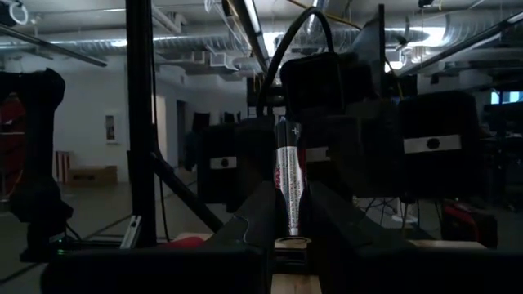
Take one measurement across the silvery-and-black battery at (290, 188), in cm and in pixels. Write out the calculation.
Physical size: about 4.6 cm
Endpoints: (290, 121), (290, 235)
Size in the image = 235 - 121 = 114 px
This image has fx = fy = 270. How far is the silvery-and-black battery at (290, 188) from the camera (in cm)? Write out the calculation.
Depth = focal length * physical size / size in the image = 270 * 4.6 / 114 = 10.9 cm
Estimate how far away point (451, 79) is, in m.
4.566
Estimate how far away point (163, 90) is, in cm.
480.7
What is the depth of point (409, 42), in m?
4.129
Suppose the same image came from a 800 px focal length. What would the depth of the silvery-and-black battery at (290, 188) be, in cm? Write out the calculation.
Depth = focal length * physical size / size in the image = 800 * 4.6 / 114 = 32.3 cm
